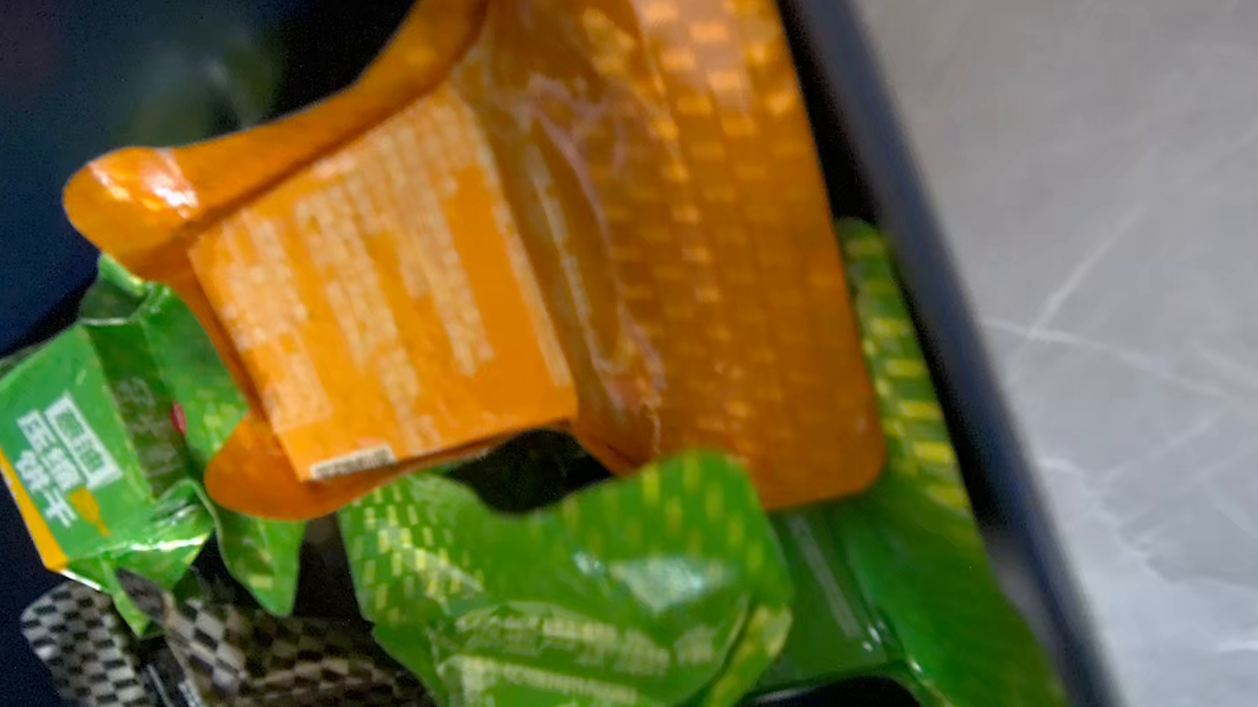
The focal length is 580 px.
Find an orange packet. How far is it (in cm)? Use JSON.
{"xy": [581, 65], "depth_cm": 5.7}
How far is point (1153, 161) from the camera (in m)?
0.076
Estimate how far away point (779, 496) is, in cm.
6.8
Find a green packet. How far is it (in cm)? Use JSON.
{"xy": [587, 626], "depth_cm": 7.3}
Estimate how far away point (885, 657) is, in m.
0.083
